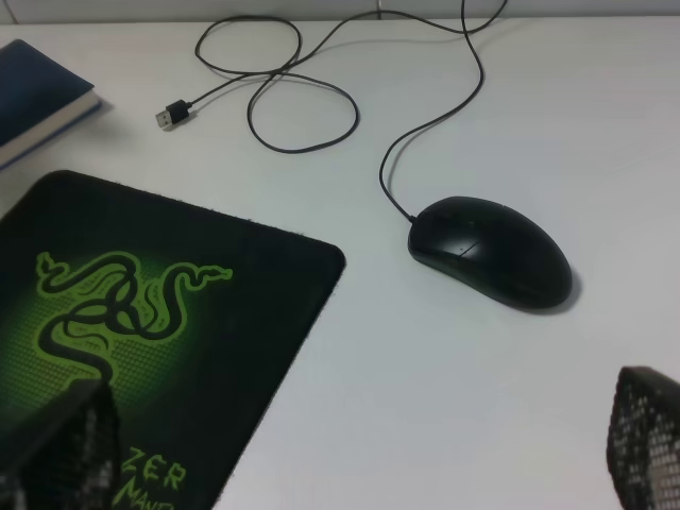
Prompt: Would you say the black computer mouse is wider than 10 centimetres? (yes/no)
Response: No.

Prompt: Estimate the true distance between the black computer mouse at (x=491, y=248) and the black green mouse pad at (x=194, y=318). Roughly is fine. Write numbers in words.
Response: Twenty centimetres.

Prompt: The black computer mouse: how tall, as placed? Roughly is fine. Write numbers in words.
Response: Four centimetres.

